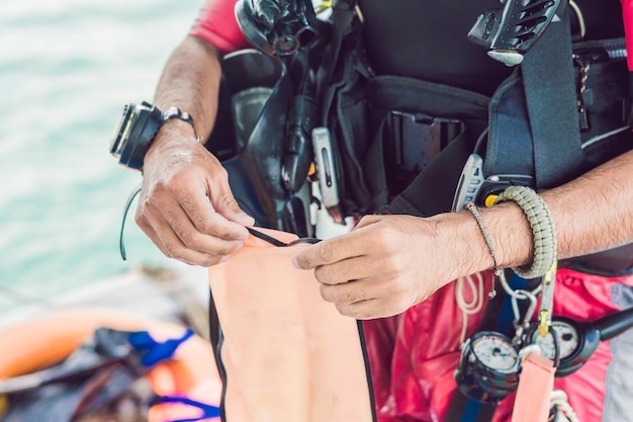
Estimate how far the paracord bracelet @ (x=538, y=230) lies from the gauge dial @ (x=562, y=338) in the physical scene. About 14.3 cm, straight-line.
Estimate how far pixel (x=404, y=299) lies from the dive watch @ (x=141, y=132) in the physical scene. About 29.5 cm, straight-line.
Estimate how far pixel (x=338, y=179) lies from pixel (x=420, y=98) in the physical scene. About 11.0 cm, straight-line.
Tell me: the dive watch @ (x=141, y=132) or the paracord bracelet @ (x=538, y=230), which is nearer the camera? Should be the paracord bracelet.
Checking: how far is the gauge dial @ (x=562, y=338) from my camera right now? It's about 82.0 cm away.
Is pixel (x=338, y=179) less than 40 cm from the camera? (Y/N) N
